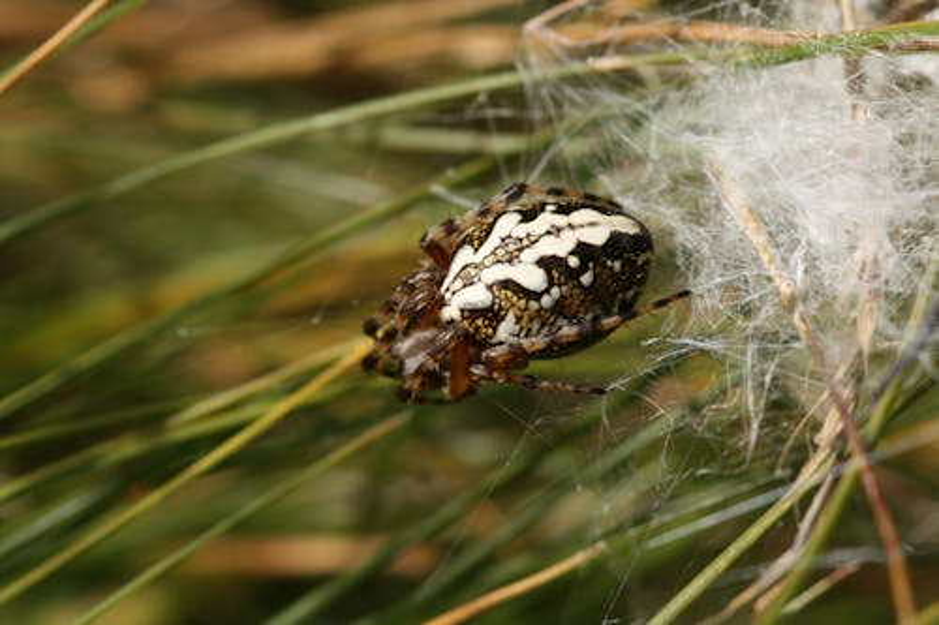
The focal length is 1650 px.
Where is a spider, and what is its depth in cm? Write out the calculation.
Location: (513, 291)
Edge pixels: (363, 366), (645, 228)
Apparent size = sqrt((645 - 363)^2 + (366 - 228)^2) = 314 px
Physical size: about 1.3 cm
Depth = focal length * physical size / apparent size = 1650 * 1.3 / 314 = 6.8 cm
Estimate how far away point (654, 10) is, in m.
0.077
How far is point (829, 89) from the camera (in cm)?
6.6
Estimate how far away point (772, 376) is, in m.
0.065
